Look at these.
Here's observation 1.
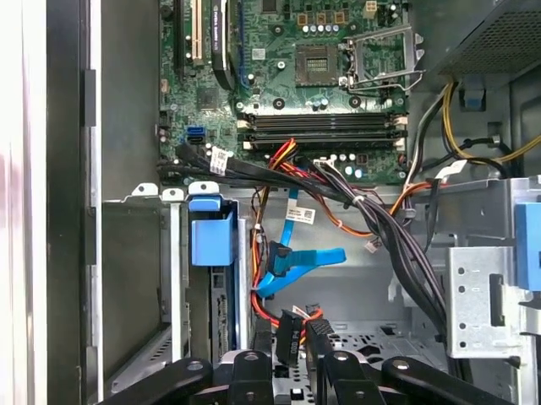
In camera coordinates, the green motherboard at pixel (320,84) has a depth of 329 millimetres.
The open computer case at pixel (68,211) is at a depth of 177 millimetres.
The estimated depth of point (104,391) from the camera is 188 millimetres.
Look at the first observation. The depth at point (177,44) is 331 millimetres.
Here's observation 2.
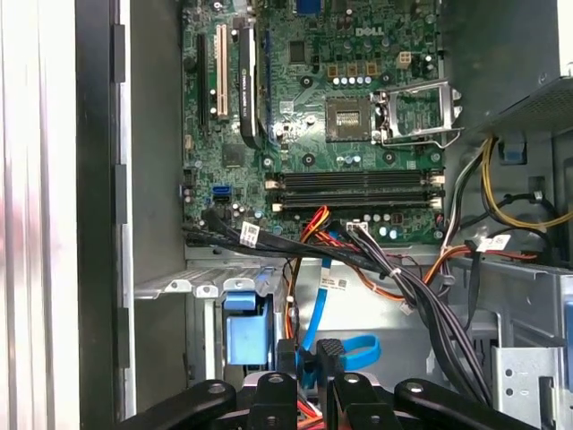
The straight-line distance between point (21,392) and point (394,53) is 504 millimetres.
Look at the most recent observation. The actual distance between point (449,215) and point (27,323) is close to 437 millimetres.
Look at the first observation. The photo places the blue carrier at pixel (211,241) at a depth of 191 millimetres.
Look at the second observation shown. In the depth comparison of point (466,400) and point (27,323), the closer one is point (466,400).
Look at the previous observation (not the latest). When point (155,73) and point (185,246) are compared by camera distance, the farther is point (155,73).
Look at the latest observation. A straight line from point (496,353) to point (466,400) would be 104 millimetres long.
